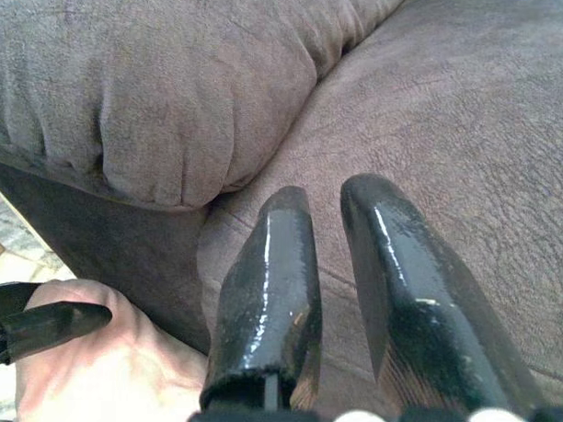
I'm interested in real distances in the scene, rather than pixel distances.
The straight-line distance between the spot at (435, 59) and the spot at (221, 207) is 16.0 cm.
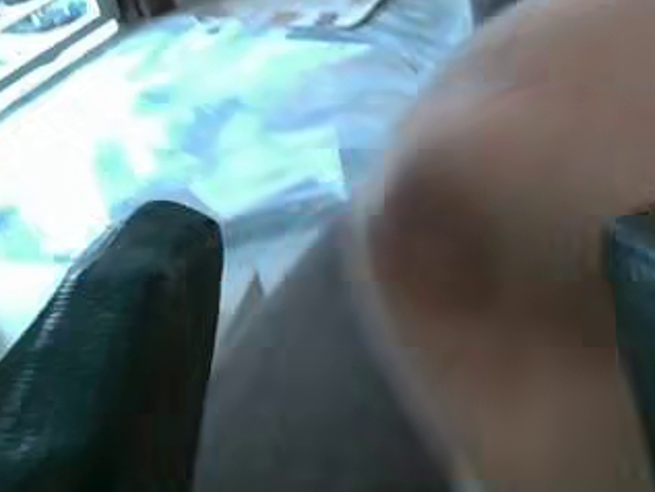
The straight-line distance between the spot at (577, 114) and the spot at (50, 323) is 7.3 cm.
